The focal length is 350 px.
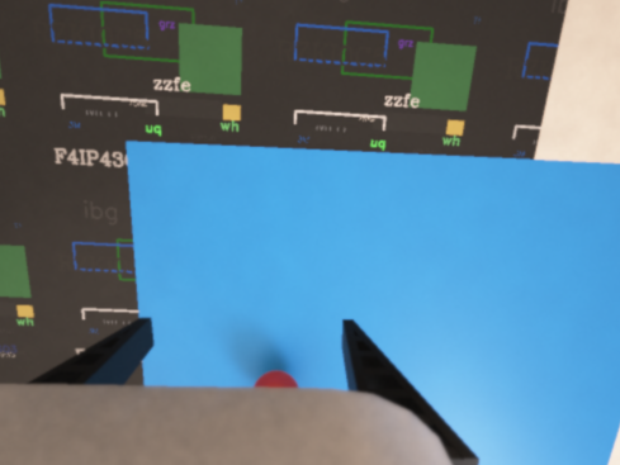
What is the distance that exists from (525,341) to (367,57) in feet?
0.872

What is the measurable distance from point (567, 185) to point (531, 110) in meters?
0.065

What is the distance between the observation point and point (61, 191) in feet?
0.831

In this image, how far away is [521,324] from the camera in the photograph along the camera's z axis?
298mm

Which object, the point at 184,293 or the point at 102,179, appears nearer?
the point at 102,179

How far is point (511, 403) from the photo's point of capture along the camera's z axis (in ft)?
1.041

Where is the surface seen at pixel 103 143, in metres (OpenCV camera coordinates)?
(-0.148, -0.064, 0.246)

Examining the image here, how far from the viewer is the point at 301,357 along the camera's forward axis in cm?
29.6

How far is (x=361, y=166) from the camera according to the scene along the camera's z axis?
258 millimetres

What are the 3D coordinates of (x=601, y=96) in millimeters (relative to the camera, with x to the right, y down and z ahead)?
(702, -327, 847)

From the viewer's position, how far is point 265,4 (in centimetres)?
23.0

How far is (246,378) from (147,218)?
156 millimetres

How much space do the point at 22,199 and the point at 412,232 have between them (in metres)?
0.294

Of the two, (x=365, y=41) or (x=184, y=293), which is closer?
(x=365, y=41)

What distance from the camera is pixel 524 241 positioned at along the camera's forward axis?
0.279 metres

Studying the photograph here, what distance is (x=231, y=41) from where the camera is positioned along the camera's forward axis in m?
0.234

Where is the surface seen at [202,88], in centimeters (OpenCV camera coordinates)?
(-7.5, -10.1, 24.0)

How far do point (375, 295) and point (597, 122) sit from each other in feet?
3.042

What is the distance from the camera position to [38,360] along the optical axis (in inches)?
11.27

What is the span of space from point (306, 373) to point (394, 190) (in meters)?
0.170
